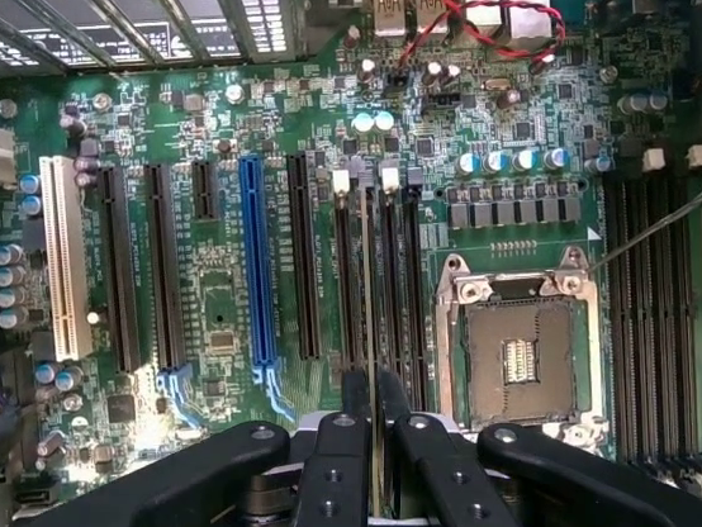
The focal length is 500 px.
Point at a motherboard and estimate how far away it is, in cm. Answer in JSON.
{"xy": [228, 237], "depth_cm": 22.5}
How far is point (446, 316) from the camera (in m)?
0.229
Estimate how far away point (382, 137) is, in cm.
22.6
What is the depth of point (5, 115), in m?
0.218
